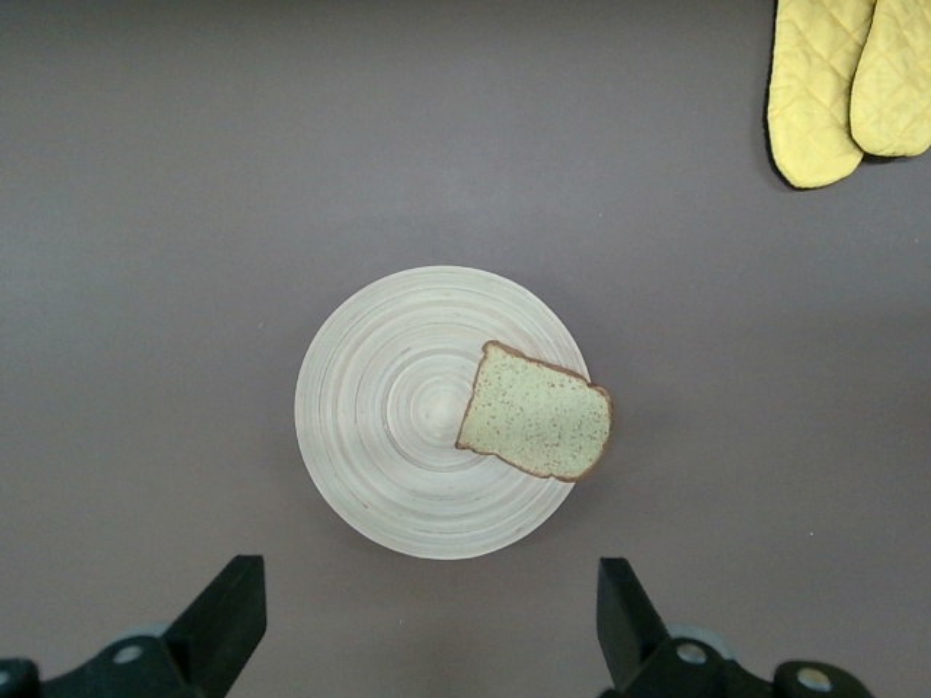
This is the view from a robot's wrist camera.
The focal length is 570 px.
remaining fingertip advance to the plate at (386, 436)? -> 42.9 cm
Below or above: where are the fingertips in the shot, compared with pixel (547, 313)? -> below
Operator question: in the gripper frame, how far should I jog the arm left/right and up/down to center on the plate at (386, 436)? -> left 7.9 cm, then down 6.2 cm
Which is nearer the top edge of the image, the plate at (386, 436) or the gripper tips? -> the plate at (386, 436)
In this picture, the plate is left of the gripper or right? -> left
